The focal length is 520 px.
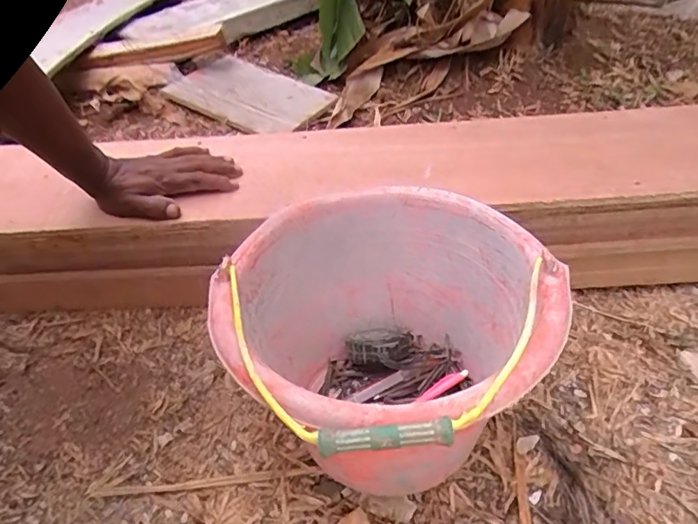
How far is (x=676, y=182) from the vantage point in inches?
23.17

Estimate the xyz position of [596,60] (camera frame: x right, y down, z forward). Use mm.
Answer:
(523, -424, 1097)

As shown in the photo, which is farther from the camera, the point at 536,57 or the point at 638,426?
the point at 536,57

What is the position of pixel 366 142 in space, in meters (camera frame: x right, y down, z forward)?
(0.024, -0.164, 0.714)

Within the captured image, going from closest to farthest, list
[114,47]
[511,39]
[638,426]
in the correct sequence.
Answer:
1. [638,426]
2. [511,39]
3. [114,47]

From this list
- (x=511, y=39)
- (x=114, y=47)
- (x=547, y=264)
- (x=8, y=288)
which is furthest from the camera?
(x=114, y=47)

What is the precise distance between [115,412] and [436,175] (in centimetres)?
46.2

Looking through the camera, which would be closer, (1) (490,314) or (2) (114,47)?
(1) (490,314)

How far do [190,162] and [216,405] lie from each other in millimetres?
308

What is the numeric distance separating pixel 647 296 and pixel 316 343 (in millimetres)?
430

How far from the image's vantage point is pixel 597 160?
650 mm

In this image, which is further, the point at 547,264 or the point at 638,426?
the point at 638,426

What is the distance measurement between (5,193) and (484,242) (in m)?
0.635

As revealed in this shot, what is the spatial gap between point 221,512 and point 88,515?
0.130 metres

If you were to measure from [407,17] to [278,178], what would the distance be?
58.3cm

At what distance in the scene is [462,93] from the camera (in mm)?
1004

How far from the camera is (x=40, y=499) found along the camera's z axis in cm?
51.3

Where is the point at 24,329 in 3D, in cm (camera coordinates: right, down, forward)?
(-42.5, 8.9, 68.1)

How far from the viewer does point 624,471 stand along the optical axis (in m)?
0.499

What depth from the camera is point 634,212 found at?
1.960 feet

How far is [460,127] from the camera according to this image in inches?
28.32

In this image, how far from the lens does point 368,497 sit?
48.5cm

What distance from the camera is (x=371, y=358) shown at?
0.559m
